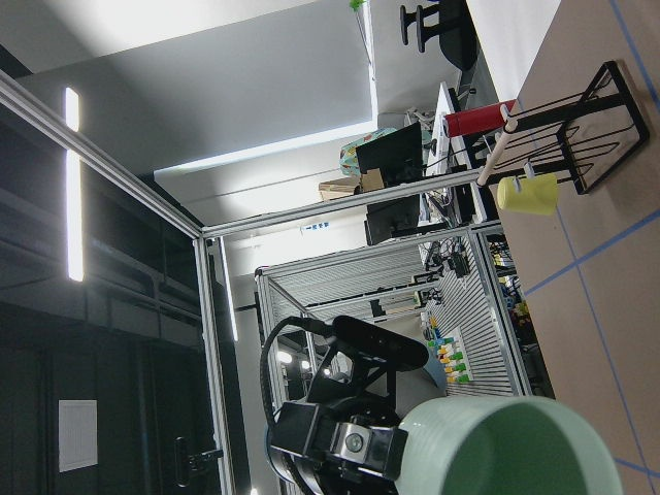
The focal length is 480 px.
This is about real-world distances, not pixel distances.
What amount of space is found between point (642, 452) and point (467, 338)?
1695 millimetres

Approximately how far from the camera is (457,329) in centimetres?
277.9

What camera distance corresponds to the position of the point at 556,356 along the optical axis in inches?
47.64

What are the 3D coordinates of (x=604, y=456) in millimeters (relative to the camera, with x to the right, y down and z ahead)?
(103, 79, 178)

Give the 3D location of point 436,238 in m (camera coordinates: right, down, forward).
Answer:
(0.479, -0.032, 2.139)

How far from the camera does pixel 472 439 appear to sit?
259 millimetres

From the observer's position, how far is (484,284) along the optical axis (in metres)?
1.962

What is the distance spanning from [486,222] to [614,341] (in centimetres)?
116.7

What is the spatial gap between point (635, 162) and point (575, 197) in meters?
0.214

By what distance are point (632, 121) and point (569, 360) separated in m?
0.653

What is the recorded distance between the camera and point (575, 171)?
869mm

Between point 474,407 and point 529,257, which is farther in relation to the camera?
point 529,257

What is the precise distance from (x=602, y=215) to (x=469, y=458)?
2.354 feet

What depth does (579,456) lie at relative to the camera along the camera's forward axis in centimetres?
19.1

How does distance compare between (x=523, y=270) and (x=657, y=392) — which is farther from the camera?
(x=523, y=270)

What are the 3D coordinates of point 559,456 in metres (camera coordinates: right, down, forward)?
(0.099, 0.091, 0.205)

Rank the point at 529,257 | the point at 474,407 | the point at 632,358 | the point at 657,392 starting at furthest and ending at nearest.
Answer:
the point at 529,257 > the point at 632,358 > the point at 657,392 > the point at 474,407

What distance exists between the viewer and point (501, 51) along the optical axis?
1380mm

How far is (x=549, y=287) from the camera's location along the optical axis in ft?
3.785

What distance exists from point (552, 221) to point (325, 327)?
84.4cm

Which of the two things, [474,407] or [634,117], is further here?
[634,117]

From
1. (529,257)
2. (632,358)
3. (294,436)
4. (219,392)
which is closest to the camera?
(294,436)

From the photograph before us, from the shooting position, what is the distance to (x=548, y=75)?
0.916 meters
